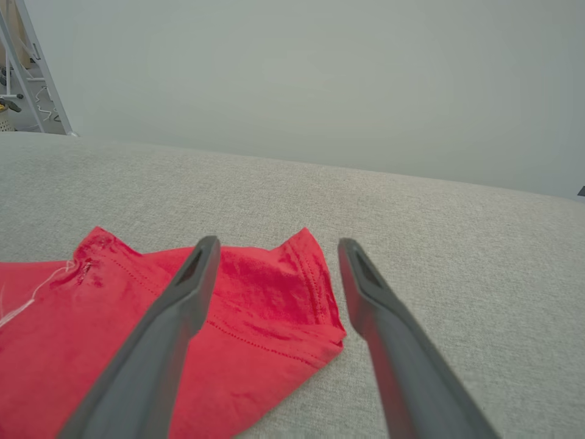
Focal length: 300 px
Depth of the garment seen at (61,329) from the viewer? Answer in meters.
About 0.157 m.
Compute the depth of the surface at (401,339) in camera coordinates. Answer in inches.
About 2.8 in.
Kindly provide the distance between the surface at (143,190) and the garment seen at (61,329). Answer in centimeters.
About 18.5 cm.
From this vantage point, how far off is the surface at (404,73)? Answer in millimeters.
About 506 mm.
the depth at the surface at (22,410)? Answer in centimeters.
About 12.9 cm.
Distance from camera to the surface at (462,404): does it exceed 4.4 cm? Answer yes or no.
Yes.
